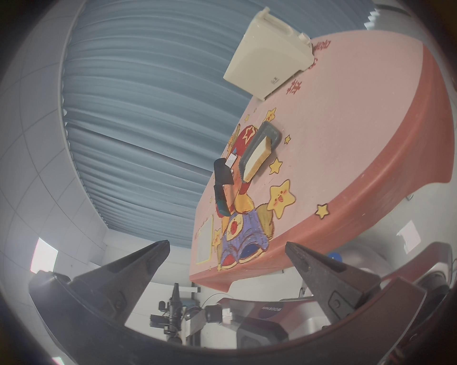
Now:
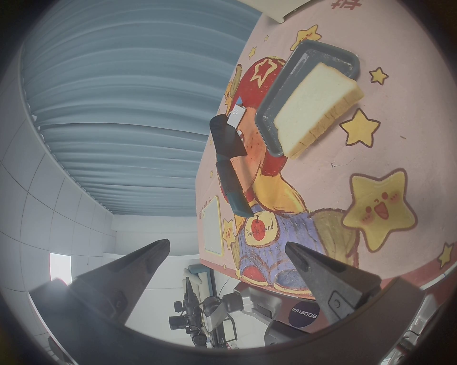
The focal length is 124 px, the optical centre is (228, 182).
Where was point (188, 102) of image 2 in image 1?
[200, 142]
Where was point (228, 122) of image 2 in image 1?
[226, 163]
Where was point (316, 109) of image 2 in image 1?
[255, 160]
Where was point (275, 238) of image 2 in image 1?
[241, 229]
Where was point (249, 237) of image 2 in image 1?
[229, 235]
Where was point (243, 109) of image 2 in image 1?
[235, 156]
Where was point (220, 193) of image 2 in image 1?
[214, 212]
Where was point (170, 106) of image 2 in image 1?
[185, 142]
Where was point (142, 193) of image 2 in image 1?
[142, 213]
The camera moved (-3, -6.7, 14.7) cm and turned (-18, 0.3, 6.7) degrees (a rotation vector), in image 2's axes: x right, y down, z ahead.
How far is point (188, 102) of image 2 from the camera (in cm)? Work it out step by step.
Same point in image 1: (200, 142)
Lens distortion: too large to triangulate
Depth by eye ≈ 84.9 cm
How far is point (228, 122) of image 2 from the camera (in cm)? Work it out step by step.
Same point in image 1: (226, 163)
Lens distortion: small
Corrected for the turn = (226, 163) rotated by (18, -0.3, -6.7) degrees = (220, 120)
Parallax in x = 220 − 228 = -8 px, too small to triangulate
Depth by eye ≈ 28.6 cm
